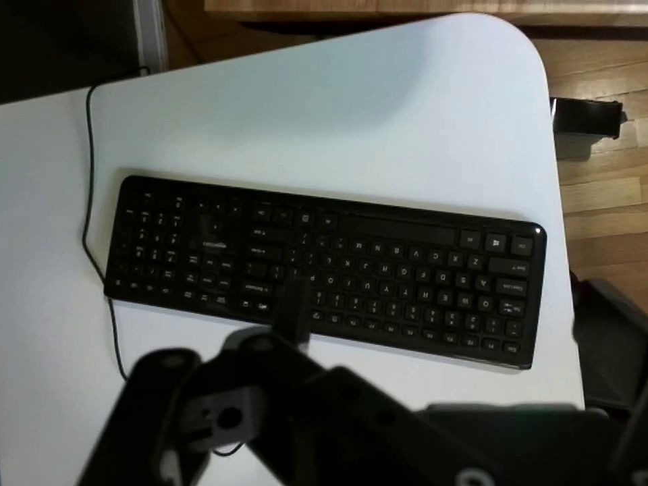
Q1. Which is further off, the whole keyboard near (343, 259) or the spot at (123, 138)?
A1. the spot at (123, 138)

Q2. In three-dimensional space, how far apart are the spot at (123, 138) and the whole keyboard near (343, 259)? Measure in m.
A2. 0.293 meters

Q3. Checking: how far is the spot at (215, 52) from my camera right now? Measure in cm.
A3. 128.9 centimeters

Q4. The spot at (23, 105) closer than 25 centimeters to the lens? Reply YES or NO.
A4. NO

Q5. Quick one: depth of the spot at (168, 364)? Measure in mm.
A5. 106 millimeters

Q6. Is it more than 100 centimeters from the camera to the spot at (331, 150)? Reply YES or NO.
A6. NO

